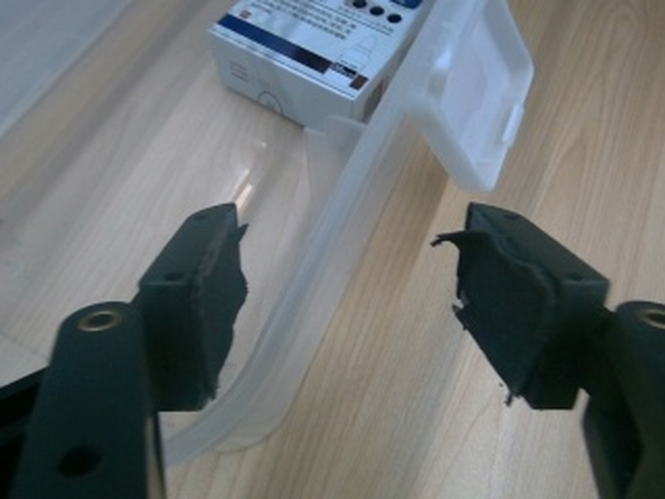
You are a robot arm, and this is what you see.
Question: What is the Euclidean distance between the carton at (316, 40) and the spot at (653, 181)?
Answer: 18.1cm

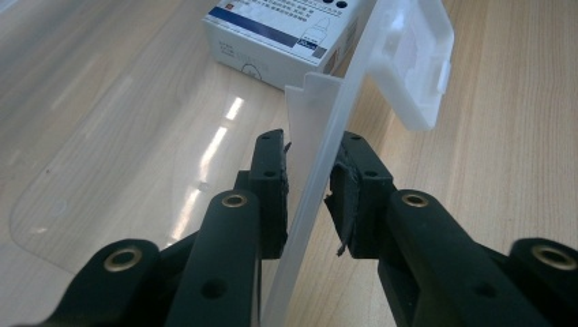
Question: What is the Euclidean distance between the latch at (445, 78) and the spot at (453, 245)?
Answer: 11.7cm

